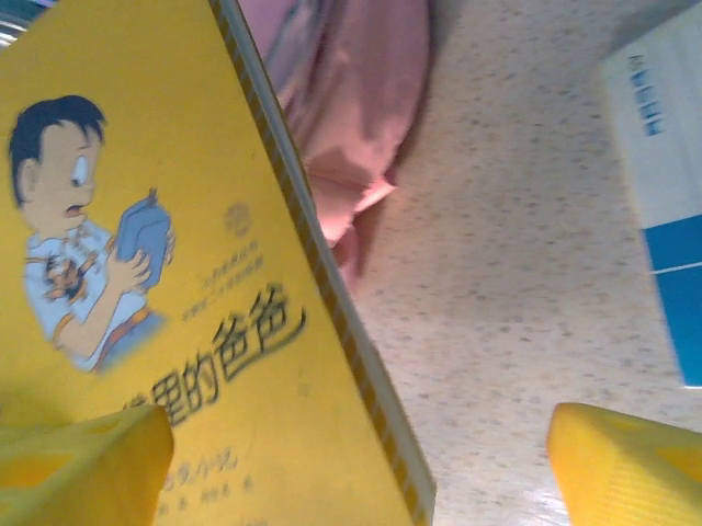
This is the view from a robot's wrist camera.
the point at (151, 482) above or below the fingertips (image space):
below
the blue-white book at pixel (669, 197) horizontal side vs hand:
right
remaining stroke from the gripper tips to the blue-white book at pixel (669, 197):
8.9 cm
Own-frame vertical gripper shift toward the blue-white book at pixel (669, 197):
up
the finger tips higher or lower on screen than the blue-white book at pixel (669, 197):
lower
